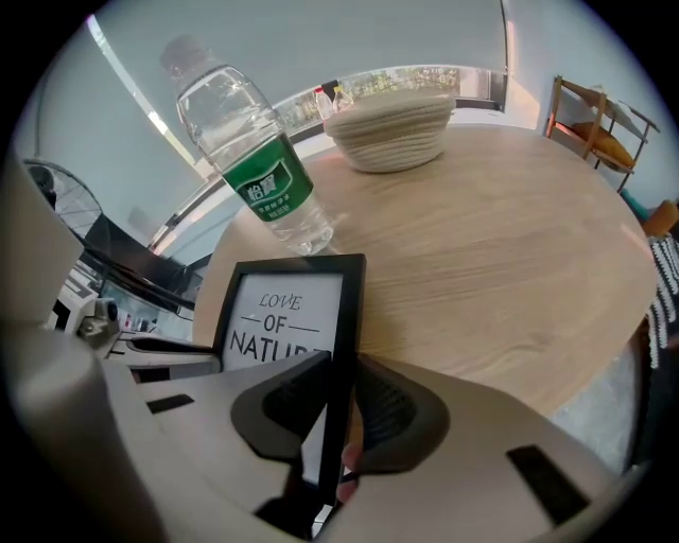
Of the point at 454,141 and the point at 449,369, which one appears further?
the point at 454,141

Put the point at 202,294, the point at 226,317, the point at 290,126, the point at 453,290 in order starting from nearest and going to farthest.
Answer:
1. the point at 453,290
2. the point at 226,317
3. the point at 202,294
4. the point at 290,126

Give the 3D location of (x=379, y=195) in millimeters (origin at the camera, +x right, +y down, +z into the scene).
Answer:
(52, -106, 208)

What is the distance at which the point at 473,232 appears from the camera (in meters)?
0.14

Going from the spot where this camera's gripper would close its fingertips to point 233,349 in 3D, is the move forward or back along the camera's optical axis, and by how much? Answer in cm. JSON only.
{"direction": "forward", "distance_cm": 2.6}

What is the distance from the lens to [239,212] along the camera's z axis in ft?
1.15

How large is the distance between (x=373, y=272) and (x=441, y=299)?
0.217 feet

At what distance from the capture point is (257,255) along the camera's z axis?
238 millimetres

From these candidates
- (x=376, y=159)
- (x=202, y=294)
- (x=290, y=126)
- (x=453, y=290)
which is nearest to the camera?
(x=453, y=290)

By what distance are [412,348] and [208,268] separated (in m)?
0.39

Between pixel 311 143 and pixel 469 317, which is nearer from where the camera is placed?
pixel 469 317

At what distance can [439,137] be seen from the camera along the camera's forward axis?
7.33 inches

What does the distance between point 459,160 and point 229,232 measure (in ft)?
1.56

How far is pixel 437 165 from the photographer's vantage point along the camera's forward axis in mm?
206

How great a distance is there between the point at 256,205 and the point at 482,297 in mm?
210

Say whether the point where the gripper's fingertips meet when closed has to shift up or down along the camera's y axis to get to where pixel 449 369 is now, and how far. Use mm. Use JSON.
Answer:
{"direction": "down", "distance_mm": 19}

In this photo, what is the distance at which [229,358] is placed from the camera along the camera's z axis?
5.11 inches

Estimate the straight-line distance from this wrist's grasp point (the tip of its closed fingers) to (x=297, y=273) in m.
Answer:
0.07

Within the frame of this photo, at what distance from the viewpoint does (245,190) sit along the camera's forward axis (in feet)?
0.37

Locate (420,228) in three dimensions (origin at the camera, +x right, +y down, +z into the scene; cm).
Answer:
(8.5, -4.8, 16.2)

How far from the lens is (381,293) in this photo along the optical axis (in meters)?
0.14

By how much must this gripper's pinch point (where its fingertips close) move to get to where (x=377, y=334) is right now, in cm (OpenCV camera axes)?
(3.6, -0.2, 2.0)

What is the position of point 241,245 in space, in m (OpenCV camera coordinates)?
(-0.188, -0.050, 0.270)

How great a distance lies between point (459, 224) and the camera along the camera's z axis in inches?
5.87

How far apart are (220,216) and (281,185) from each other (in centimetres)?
102.7

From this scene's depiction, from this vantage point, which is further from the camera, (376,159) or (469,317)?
(376,159)
